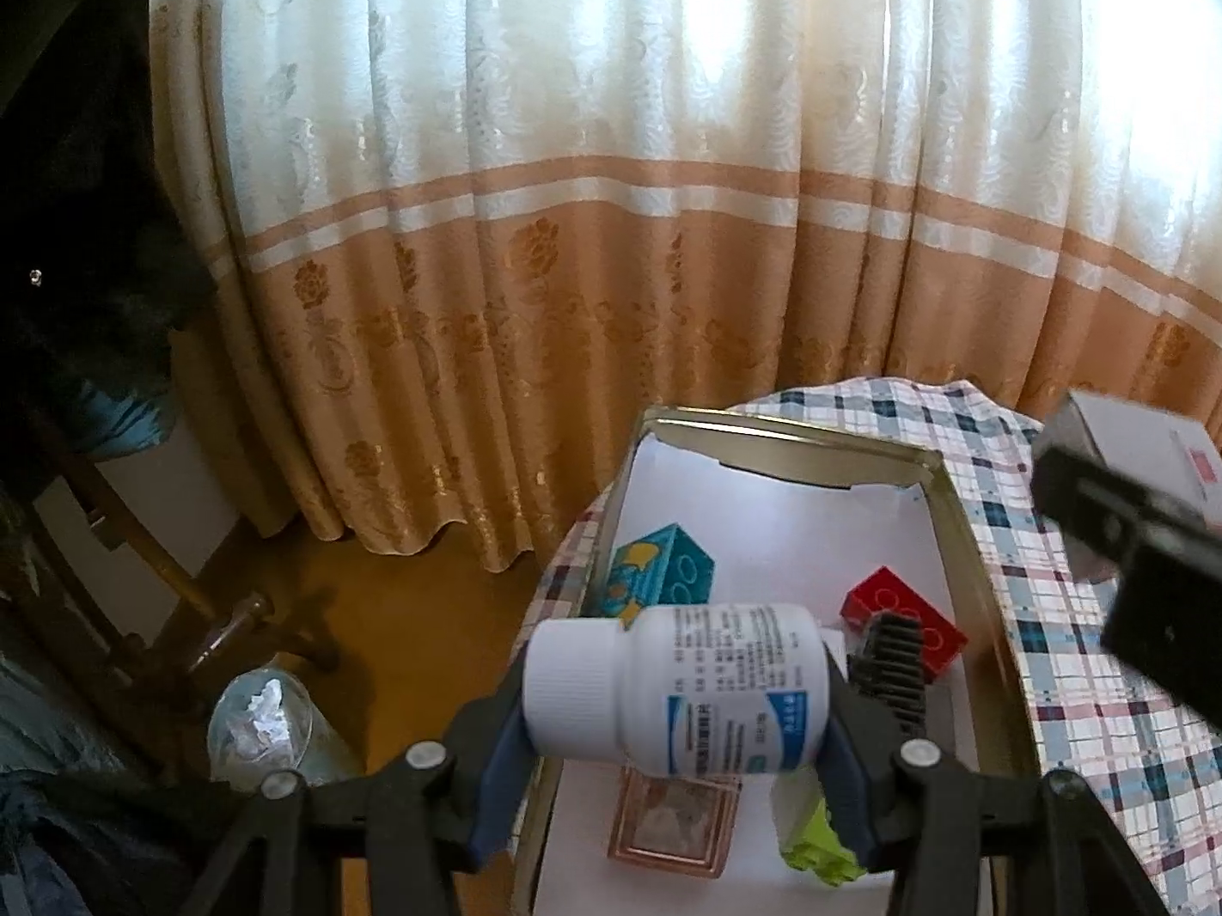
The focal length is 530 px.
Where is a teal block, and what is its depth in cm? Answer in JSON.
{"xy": [665, 567], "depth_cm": 21.8}
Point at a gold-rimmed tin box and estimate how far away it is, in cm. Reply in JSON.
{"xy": [980, 567], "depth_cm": 24.3}
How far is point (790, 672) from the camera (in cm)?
8.9
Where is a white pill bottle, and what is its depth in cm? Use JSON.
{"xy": [678, 684], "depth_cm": 8.8}
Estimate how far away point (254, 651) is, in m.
0.664
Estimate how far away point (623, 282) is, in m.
0.613
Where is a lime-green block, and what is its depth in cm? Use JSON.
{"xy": [816, 847], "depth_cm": 15.4}
